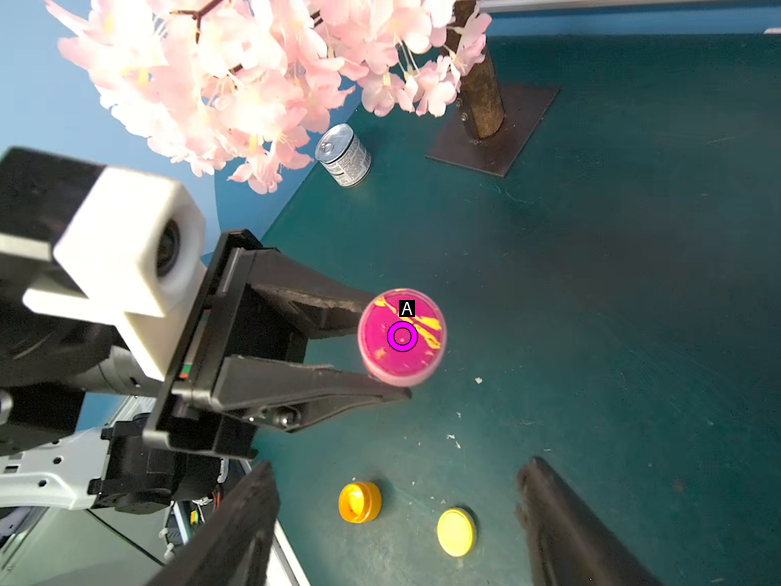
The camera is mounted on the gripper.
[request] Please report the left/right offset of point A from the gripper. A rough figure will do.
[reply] Right by 3 mm
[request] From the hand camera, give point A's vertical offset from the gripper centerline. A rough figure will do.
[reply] Up by 14 mm
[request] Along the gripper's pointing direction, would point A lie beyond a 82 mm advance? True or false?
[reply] False
